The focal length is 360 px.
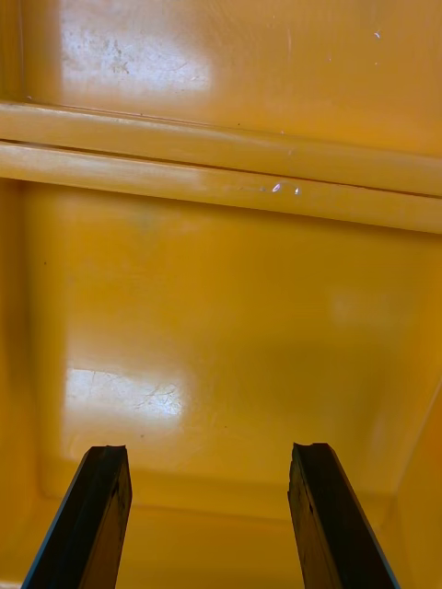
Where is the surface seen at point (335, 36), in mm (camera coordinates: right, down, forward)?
(67, -135, 194)

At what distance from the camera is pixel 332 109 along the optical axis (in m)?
0.206

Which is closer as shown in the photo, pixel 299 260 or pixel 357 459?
pixel 299 260

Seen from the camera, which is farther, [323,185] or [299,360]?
[299,360]

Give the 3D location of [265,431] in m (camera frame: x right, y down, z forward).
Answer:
(0.042, 0.114, 0.283)

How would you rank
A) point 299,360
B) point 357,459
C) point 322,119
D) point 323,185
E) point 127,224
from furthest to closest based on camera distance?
1. point 357,459
2. point 299,360
3. point 127,224
4. point 322,119
5. point 323,185

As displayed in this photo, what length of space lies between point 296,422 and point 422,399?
0.095 meters

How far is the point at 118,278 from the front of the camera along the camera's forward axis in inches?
9.59

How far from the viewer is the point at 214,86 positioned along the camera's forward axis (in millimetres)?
204

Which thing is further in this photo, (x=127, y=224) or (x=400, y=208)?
(x=127, y=224)

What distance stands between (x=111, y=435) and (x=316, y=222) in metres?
0.226

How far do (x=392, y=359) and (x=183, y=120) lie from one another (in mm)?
214

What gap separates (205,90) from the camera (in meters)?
0.204

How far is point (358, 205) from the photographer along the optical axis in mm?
161

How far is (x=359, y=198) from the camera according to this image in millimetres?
160

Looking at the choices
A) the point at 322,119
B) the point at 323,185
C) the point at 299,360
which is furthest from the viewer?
the point at 299,360

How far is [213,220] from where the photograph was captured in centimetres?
22.8

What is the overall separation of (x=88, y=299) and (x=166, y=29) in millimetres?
170

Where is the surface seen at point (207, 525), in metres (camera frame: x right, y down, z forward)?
(-0.004, 0.209, 0.312)

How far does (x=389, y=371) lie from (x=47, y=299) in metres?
0.249

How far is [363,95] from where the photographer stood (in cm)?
20.3

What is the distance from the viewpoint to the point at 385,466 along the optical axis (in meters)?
0.292
